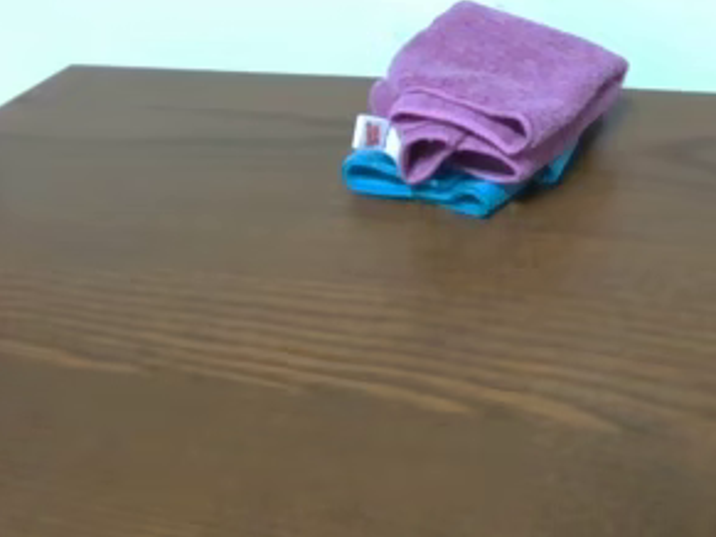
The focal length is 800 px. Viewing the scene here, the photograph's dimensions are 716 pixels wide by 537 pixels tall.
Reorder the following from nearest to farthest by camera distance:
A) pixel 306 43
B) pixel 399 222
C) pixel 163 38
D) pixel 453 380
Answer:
pixel 453 380 < pixel 399 222 < pixel 306 43 < pixel 163 38

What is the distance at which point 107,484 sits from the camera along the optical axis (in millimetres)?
341

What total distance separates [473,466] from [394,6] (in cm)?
44.6

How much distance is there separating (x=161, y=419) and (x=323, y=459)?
8.0 centimetres

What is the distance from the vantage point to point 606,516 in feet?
0.911

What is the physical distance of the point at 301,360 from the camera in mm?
384

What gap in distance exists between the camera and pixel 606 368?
0.343m

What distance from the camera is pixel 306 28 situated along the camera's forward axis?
2.281ft

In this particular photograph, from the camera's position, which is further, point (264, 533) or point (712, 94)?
point (712, 94)

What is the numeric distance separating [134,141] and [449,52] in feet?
0.823

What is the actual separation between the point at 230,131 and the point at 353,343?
0.915 ft

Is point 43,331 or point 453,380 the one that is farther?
point 43,331

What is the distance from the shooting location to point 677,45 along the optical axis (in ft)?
1.899

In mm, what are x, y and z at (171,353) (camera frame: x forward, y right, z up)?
(407, -86, -41)

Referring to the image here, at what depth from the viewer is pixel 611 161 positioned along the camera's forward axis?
0.498m

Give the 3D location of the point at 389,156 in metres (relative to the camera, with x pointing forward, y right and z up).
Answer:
(0.466, 0.020, 0.063)

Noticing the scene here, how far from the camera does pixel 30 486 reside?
0.348 meters

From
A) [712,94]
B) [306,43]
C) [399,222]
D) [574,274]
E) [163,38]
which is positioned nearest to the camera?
[574,274]

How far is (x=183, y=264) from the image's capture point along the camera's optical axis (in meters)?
0.472

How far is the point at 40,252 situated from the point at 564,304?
1.002 feet

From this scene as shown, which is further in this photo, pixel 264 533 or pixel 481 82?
pixel 481 82

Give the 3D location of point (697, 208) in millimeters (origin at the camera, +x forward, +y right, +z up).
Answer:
(438, 196, 36)

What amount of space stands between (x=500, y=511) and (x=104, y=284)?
26.9cm
